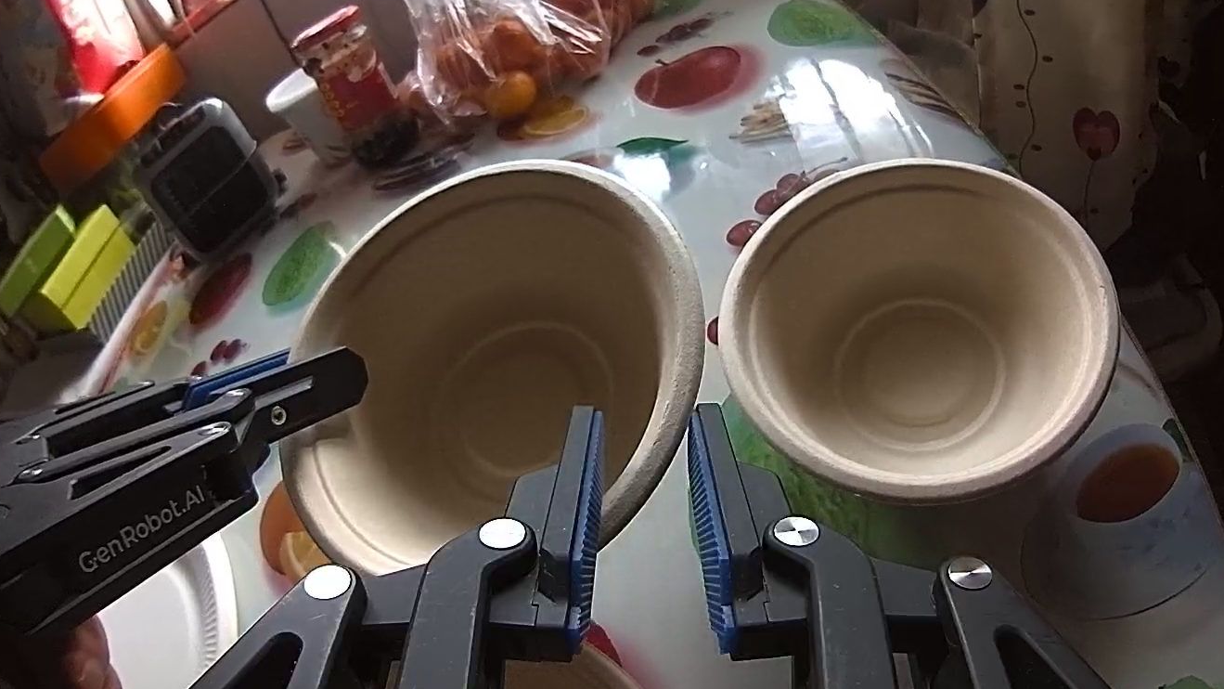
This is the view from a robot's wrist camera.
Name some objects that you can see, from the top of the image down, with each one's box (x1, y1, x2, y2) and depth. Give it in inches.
- glass jar: [290, 6, 418, 167], 15.1 in
- orange fruit: [480, 17, 544, 74], 16.0 in
- orange fruit: [434, 42, 487, 90], 16.5 in
- white cup: [265, 70, 350, 166], 17.0 in
- orange fruit: [482, 70, 538, 121], 16.3 in

